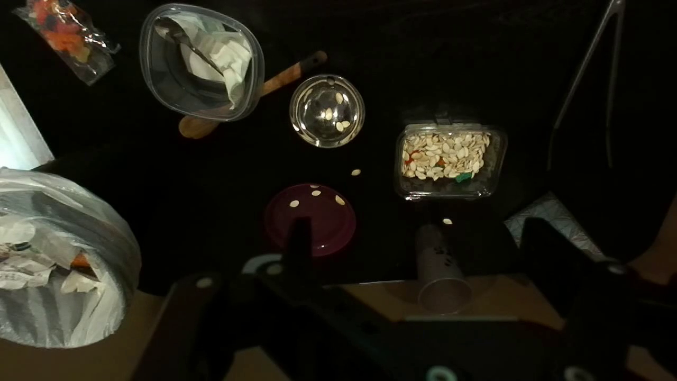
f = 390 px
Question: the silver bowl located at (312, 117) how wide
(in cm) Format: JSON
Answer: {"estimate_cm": 12}

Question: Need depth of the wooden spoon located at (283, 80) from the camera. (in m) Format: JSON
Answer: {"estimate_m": 0.64}

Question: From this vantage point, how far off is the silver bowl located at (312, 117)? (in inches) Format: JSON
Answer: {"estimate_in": 25}

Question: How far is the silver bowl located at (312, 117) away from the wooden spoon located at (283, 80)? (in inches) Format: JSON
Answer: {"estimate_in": 3}

